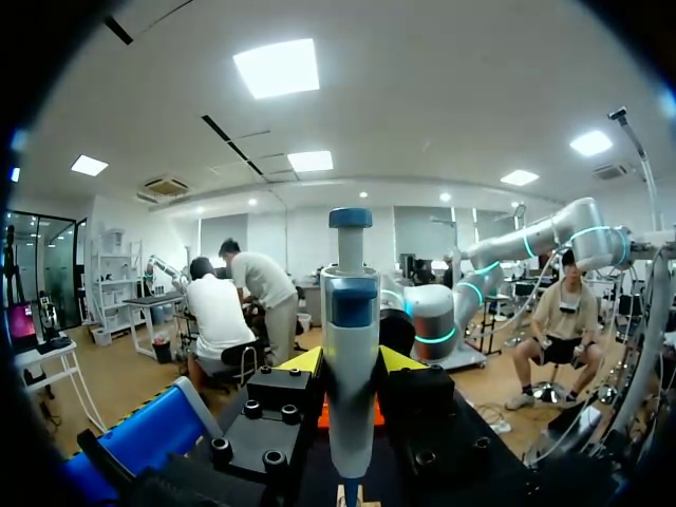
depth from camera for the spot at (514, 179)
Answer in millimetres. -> 3089 millimetres
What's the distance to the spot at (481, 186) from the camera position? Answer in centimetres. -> 378.7 centimetres
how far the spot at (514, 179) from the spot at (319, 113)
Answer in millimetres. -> 3579 millimetres
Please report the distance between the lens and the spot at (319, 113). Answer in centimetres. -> 185.8 centimetres
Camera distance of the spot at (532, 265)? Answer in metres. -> 4.864 metres
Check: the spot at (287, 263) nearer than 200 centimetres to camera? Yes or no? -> No
